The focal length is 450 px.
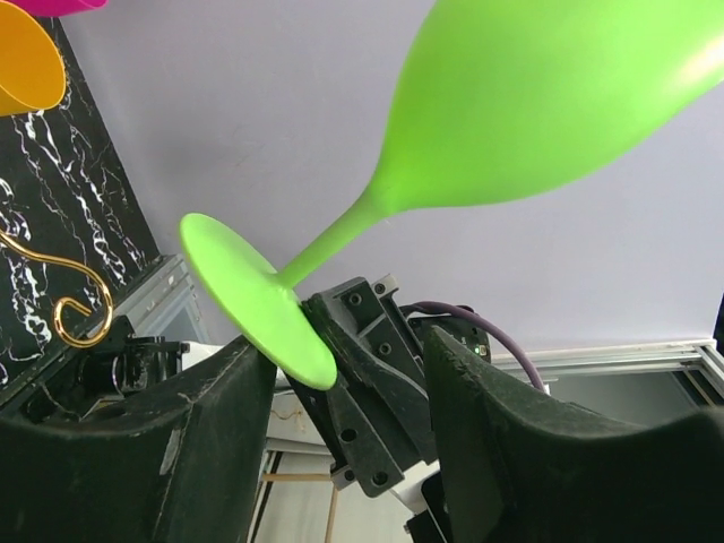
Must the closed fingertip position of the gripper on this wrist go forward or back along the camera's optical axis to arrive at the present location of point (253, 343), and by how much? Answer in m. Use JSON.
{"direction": "back", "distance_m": 0.037}

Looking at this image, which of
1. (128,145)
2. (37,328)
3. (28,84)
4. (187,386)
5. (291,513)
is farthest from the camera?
(291,513)

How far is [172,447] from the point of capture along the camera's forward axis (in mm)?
64

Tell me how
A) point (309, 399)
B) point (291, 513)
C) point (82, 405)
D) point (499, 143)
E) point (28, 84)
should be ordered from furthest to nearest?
point (291, 513)
point (82, 405)
point (28, 84)
point (309, 399)
point (499, 143)

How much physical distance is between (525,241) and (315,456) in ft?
7.616

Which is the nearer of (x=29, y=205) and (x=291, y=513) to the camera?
(x=29, y=205)

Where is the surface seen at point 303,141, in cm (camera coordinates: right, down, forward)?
(-7.8, -20.6, 69.0)

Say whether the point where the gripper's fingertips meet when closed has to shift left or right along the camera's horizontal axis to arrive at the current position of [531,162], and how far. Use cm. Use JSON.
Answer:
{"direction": "right", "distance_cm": 5.1}

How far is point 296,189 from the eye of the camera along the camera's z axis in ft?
2.396

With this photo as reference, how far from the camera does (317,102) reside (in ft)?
2.166

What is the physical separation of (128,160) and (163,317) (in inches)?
10.57

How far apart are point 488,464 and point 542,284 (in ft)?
2.486

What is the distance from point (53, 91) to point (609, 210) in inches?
29.08

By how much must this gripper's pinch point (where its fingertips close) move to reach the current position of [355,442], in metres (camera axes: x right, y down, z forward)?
(0.003, 0.063, 0.065)

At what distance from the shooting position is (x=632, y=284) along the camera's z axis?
0.749 metres

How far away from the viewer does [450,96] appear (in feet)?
0.395

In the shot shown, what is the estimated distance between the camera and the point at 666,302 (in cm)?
76.0

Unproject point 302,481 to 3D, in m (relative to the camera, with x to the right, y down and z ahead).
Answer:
(-0.298, 1.202, 2.562)

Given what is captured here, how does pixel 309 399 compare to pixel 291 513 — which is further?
pixel 291 513

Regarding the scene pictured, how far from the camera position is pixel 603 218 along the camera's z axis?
69.9 cm

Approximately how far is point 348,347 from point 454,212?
584mm

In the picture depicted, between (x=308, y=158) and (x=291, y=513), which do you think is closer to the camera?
(x=308, y=158)

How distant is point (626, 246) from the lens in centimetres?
71.7

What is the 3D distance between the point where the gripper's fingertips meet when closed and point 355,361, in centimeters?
3.6

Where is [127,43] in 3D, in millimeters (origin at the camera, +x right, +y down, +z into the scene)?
(-337, -343, 650)

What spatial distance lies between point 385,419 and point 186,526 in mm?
151

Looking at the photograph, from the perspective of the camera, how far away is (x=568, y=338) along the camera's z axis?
0.814m
